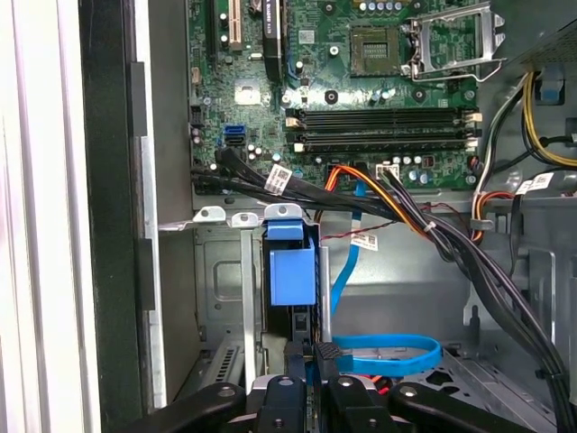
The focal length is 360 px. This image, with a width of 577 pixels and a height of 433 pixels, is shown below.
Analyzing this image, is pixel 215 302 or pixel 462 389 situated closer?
pixel 462 389

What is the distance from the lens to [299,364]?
137mm

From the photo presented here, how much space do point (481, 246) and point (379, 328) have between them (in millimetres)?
116

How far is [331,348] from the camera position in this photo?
0.152 meters

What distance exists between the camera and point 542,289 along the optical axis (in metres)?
0.299

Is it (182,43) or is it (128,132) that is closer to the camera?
(128,132)

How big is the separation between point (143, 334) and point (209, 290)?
0.165 m

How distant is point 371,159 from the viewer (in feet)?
0.981

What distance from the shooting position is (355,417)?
3.62 inches

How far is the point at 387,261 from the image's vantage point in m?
0.329

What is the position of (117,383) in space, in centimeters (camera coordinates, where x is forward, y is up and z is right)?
(15.3, -7.0, -7.3)

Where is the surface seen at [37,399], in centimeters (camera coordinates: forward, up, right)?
(33.3, -16.7, -23.5)

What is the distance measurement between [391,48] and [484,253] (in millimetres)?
186

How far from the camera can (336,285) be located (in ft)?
0.859

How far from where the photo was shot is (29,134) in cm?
32.5

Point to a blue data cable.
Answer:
(402, 367)

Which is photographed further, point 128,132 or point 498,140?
point 498,140

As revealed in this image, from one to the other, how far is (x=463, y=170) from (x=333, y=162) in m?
0.119
